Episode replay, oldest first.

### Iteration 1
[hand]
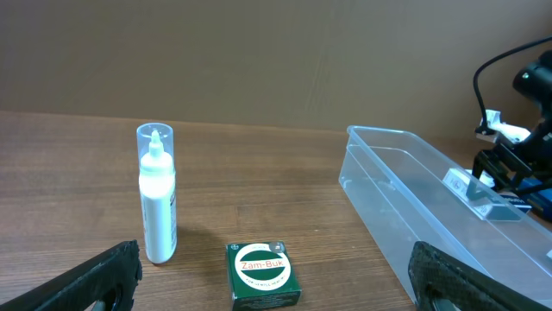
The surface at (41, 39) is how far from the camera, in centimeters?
45.5 centimetres
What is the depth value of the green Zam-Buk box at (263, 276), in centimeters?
26.8 centimetres
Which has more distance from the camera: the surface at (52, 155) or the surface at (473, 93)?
The surface at (473, 93)
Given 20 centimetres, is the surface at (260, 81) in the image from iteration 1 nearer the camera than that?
No

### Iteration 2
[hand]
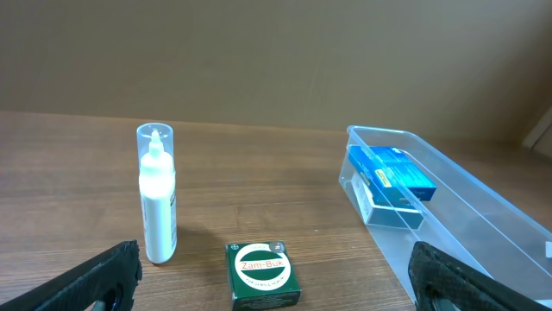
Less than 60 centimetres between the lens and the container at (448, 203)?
Yes
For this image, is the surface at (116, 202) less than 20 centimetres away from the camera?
No
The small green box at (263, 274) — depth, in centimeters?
27.0 centimetres

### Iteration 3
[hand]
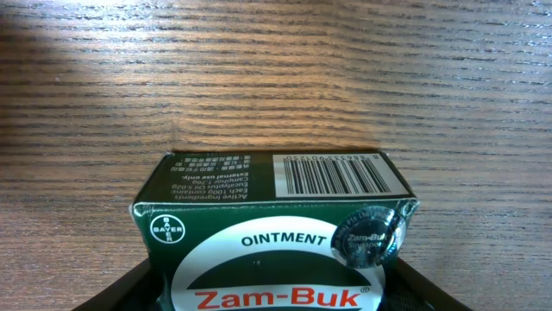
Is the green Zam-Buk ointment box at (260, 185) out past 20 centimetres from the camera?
No
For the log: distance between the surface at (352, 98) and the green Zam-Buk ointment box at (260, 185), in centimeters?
3.6 centimetres
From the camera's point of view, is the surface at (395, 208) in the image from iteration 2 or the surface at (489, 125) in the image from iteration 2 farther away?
The surface at (489, 125) in the image from iteration 2
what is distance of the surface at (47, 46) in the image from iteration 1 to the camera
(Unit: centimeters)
46.2 centimetres
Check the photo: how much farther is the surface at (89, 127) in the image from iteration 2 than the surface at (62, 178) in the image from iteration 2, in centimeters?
12.8 centimetres
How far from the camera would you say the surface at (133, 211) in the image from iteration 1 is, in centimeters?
34.5 centimetres
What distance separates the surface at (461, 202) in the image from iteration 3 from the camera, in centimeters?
9.7 centimetres
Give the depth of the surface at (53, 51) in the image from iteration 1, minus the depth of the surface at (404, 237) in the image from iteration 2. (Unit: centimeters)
15.2 centimetres
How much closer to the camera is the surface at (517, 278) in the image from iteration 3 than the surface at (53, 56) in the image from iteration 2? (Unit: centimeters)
35.5 centimetres
